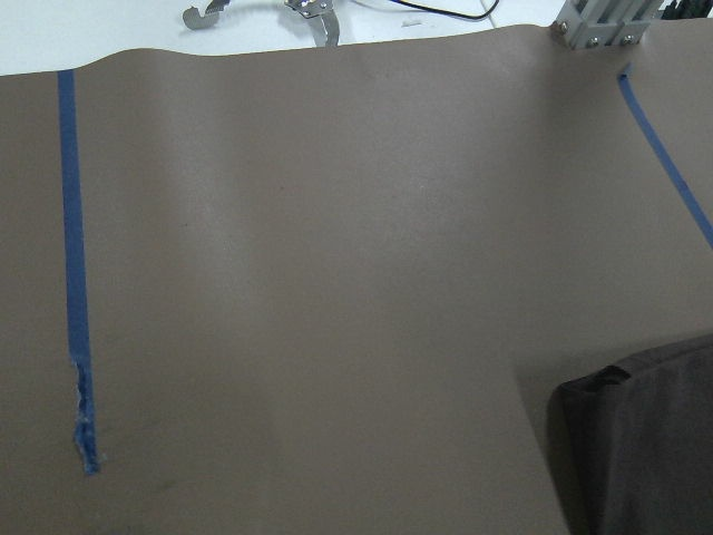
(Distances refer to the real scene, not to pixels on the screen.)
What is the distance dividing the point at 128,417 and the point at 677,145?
1.343ft

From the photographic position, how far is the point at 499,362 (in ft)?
0.96

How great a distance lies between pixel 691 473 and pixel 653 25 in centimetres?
36.7

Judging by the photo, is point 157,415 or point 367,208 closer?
point 157,415

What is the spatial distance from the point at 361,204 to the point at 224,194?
84 mm

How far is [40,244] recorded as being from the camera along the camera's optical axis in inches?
11.27

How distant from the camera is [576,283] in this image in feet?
1.06

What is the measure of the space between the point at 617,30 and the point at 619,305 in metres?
0.23

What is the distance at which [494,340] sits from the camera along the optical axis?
298mm

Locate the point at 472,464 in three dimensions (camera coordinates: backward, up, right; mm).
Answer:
(-267, -100, 60)

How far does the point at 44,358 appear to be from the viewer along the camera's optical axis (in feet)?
0.86

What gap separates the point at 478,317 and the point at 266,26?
0.39m

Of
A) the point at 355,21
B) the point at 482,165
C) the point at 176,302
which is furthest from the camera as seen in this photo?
the point at 355,21

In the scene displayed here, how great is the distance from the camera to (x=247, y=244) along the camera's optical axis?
0.30 metres

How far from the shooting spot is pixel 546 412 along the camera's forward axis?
28.4 cm

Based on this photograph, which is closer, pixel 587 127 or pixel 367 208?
pixel 367 208

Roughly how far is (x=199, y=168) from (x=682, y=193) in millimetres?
330

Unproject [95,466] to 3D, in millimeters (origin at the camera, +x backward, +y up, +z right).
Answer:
(-243, -92, -123)

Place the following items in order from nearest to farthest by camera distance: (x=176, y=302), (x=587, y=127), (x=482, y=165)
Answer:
1. (x=176, y=302)
2. (x=482, y=165)
3. (x=587, y=127)

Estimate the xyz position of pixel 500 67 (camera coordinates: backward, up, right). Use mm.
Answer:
(-395, 155, 110)

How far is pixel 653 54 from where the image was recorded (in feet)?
1.40

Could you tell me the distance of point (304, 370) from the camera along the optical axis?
276 mm

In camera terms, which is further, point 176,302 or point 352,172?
point 352,172
